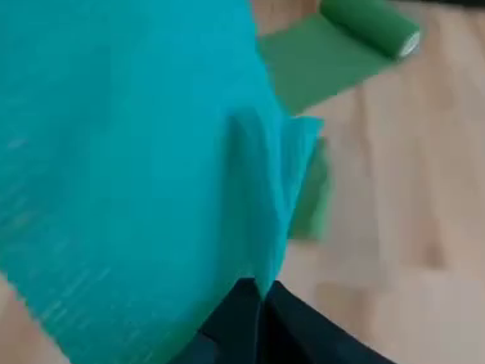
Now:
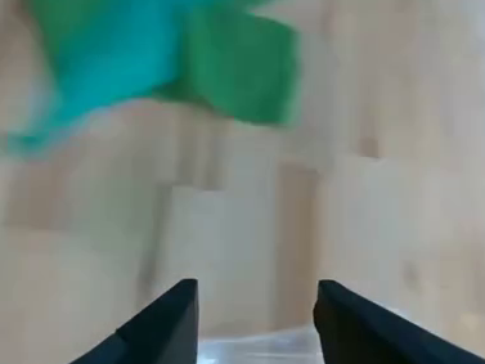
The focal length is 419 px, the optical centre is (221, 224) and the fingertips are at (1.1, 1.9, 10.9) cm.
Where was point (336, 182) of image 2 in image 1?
[393, 300]
